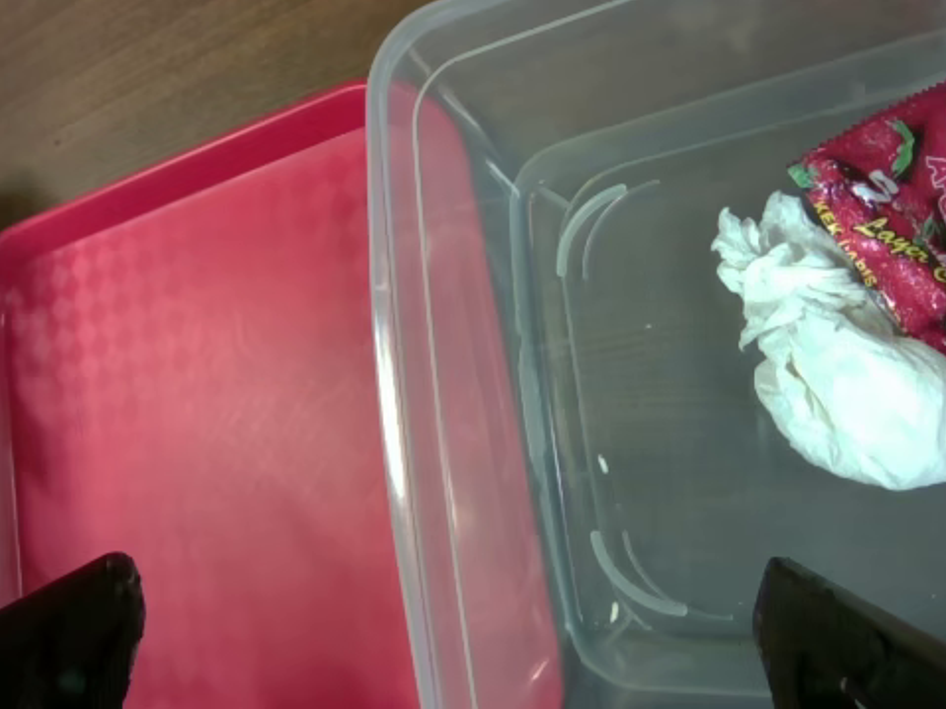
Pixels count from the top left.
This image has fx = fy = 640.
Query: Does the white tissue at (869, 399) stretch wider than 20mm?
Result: yes
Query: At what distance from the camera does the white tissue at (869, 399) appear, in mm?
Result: About 158mm.
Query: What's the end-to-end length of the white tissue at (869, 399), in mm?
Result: 85mm end to end.
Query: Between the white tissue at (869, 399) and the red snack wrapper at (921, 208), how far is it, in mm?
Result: That's roughly 59mm.
